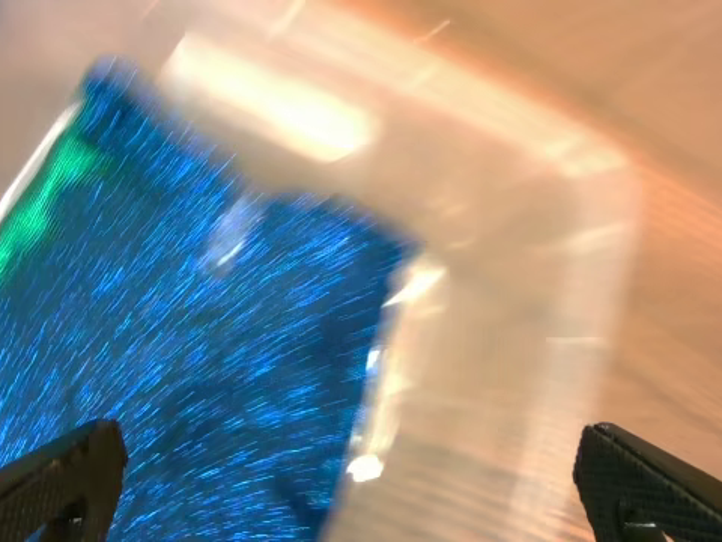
Is the point at x=497, y=404 more than 400 mm from where the picture was taken? -> No
Camera-to-point at x=521, y=301 range? Tell me briefly. -> The point at x=521, y=301 sits 310 mm from the camera.
Camera-to-point at x=145, y=484 range? Answer in a sentence. -> From the lens, the point at x=145, y=484 is about 229 mm away.
From where the camera sits, does the point at x=519, y=375 lie nearer than the point at x=578, y=57? -> Yes
Find the distance between the point at x=277, y=166 and the point at x=145, y=484. Answer in a sentence. -> distance from the point at x=277, y=166 to the point at x=145, y=484 is roughly 187 mm
